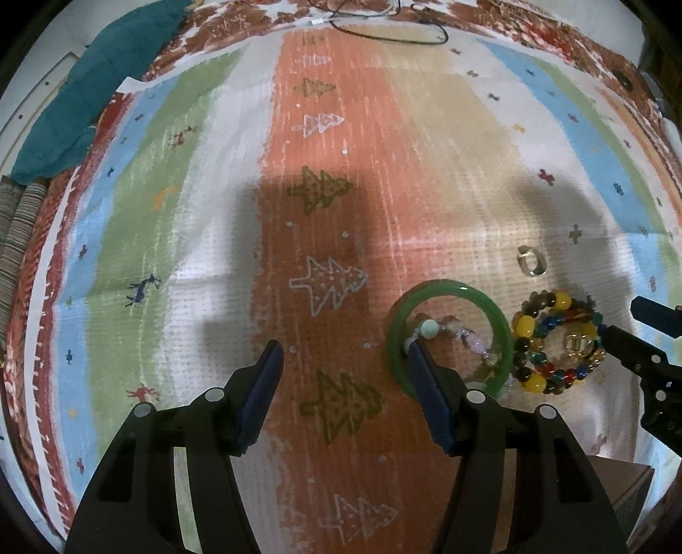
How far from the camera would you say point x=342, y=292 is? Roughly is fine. From where the picture was taken, point x=342, y=292 is about 14 cm away.
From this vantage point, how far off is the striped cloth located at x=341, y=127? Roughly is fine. From the lens, the striped cloth located at x=341, y=127 is about 18 cm away.
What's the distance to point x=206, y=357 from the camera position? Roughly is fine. Along the camera's viewing axis, point x=206, y=357 is 13 cm out.
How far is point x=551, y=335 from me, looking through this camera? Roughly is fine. The distance between the camera and point x=551, y=335 comes out to 13 cm.
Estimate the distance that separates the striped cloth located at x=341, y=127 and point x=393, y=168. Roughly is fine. The estimated distance from point x=393, y=168 to the striped cloth located at x=341, y=127 is 6 cm.
